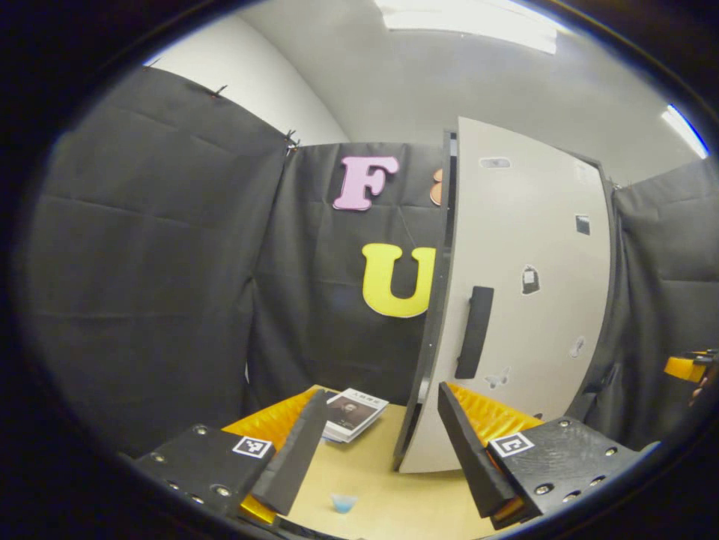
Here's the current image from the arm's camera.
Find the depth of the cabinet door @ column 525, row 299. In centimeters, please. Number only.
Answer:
34.4
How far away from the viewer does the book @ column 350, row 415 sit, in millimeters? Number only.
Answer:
614
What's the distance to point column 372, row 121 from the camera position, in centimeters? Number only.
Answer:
229.2
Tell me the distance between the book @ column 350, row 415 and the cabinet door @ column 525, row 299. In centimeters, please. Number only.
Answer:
61.8
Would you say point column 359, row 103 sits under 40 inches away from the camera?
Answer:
no
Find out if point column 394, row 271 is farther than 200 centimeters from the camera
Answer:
no
